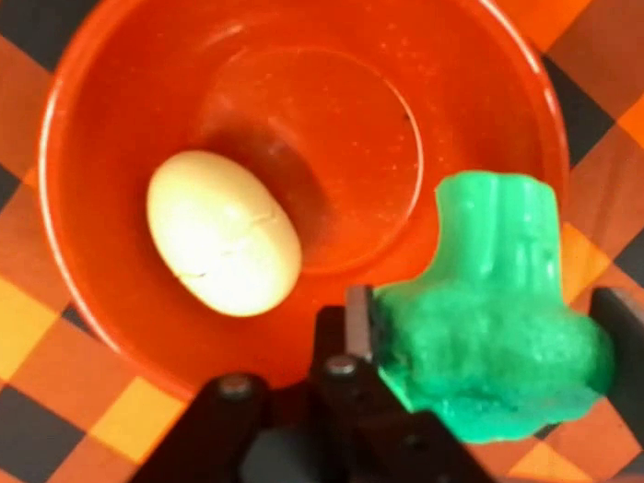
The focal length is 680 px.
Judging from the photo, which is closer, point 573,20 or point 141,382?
point 573,20

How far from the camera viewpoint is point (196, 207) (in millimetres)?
228

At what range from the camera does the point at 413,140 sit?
0.258m

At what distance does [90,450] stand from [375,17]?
0.224m

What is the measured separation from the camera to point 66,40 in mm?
249

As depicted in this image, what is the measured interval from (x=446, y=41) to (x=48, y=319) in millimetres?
195

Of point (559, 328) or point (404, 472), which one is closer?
point (404, 472)

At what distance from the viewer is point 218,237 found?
0.231m

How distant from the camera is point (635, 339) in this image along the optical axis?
13.9 centimetres

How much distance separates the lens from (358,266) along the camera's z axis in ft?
0.900

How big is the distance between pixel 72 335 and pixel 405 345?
197 mm

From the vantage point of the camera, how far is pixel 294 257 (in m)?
0.245

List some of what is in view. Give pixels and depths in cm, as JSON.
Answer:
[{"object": "orange bowl", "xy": [320, 104], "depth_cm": 25.4}, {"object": "green broccoli", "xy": [495, 316], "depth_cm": 13.5}, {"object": "cream egg", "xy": [225, 233], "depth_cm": 23.0}]

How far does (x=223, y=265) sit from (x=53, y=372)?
0.369ft

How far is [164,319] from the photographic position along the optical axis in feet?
0.810

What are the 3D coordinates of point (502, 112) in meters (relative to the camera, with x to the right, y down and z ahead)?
(0.058, -0.041, 0.216)

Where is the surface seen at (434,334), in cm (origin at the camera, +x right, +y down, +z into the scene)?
(2.3, 1.9, 13.4)
